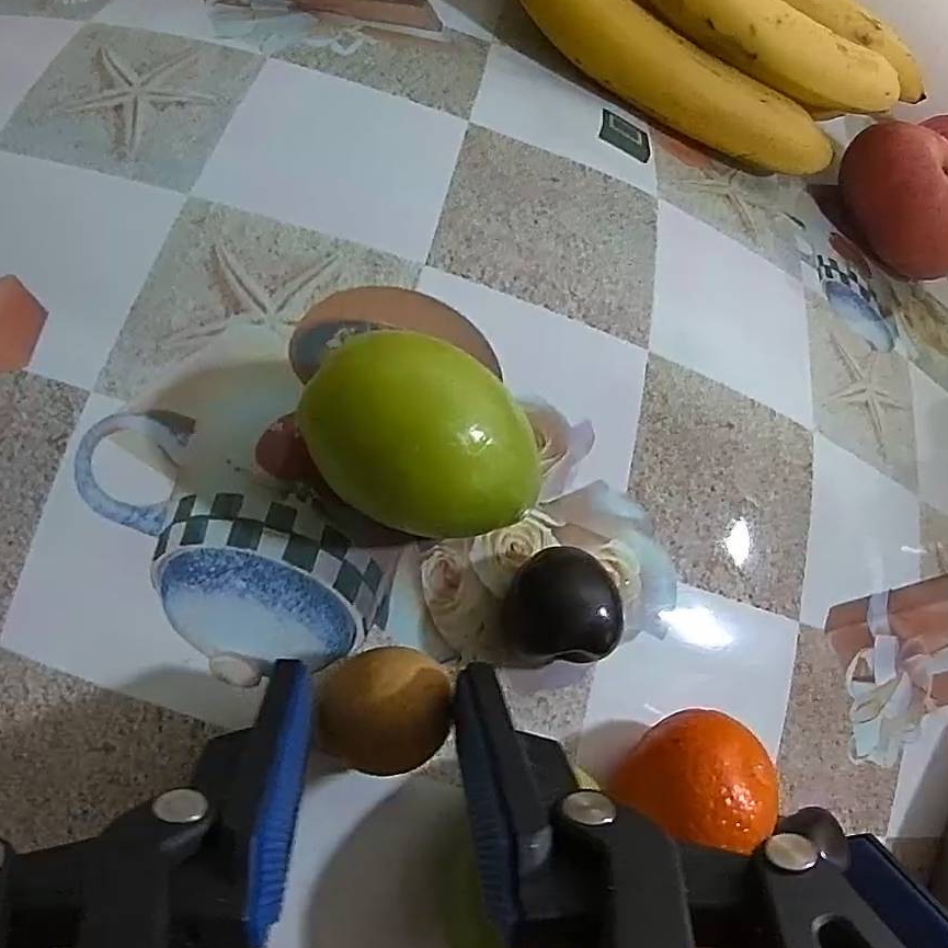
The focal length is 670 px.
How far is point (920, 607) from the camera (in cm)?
17.8
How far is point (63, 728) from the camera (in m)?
0.125
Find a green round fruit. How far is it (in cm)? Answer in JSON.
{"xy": [409, 425], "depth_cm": 12.2}
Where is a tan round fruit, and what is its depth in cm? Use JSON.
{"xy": [385, 701], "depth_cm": 12.0}
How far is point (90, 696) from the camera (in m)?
0.128
